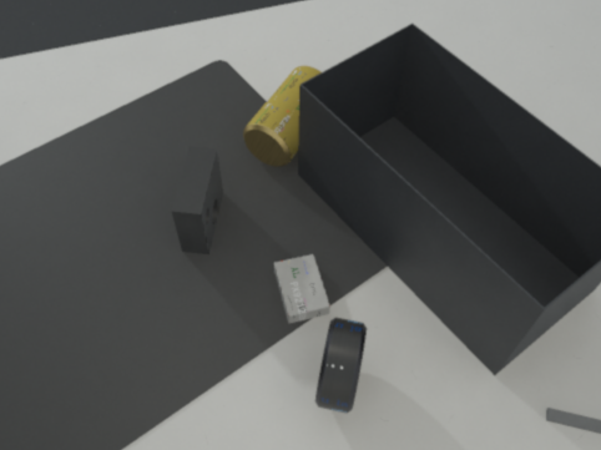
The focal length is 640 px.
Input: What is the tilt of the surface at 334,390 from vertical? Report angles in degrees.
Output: 34°
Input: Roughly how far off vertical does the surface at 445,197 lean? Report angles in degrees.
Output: 90°
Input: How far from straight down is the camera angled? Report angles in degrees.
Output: 34°
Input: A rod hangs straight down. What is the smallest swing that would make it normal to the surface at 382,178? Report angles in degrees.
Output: 90°
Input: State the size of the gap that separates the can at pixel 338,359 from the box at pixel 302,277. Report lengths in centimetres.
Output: 3.1 cm
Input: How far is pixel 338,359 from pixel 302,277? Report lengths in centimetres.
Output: 13.7 cm
